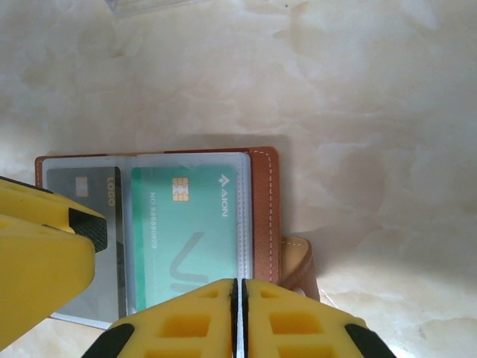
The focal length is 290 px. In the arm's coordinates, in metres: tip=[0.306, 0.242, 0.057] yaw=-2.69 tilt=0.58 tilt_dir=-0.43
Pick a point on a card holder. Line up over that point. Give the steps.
Card holder: pixel (262, 201)
Going straight down, the gripper lands at: (272, 262)
Error right in the image ≈ -0.004 m
Error up in the image ≈ 0.026 m
Image right, in the arm's axes = (cos(yaw), sin(yaw)) = (cos(-2.69), sin(-2.69)) = (-0.900, -0.436)
Image up, in the arm's axes = (-sin(yaw), cos(yaw)) = (0.436, -0.900)
Move = error right * image right + error up * image up = -0.004 * (-0.900, -0.436) + 0.026 * (0.436, -0.900) = (0.015, -0.022) m
Goal = tip + move = (0.306, 0.242) + (0.015, -0.022) = (0.321, 0.220) m
Distance to move = sqrt(0.015^2 + (-0.022)^2) = 0.027 m
Lined up before the move (within 0.02 m)? 0.027 >= 0.02, so no
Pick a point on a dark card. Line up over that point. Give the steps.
Dark card: pixel (86, 183)
Going straight down, the gripper lands at: (272, 262)
Error right in the image ≈ -0.105 m
Error up in the image ≈ 0.033 m
Image right, in the arm's axes = (cos(yaw), sin(yaw)) = (cos(-2.69), sin(-2.69)) = (-0.900, -0.436)
Image up, in the arm's axes = (-sin(yaw), cos(yaw)) = (0.436, -0.900)
Move = error right * image right + error up * image up = -0.105 * (-0.900, -0.436) + 0.033 * (0.436, -0.900) = (0.109, 0.016) m
Goal = tip + move = (0.306, 0.242) + (0.109, 0.016) = (0.415, 0.258) m
Distance to move = sqrt(0.109^2 + 0.016^2) = 0.110 m
Lined up before the move (within 0.02 m)? 0.110 >= 0.02, so no
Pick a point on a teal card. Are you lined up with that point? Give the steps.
Teal card: pixel (190, 238)
Going straight down, the gripper lands at: (272, 262)
Error right in the image ≈ -0.039 m
Error up in the image ≈ 0.008 m
Image right, in the arm's axes = (cos(yaw), sin(yaw)) = (cos(-2.69), sin(-2.69)) = (-0.900, -0.436)
Image up, in the arm's axes = (-sin(yaw), cos(yaw)) = (0.436, -0.900)
Move = error right * image right + error up * image up = -0.039 * (-0.900, -0.436) + 0.008 * (0.436, -0.900) = (0.039, 0.010) m
Goal = tip + move = (0.306, 0.242) + (0.039, 0.010) = (0.345, 0.252) m
Distance to move = sqrt(0.039^2 + 0.010^2) = 0.040 m
Lined up (within 0.02 m)? 0.040 >= 0.02, so no
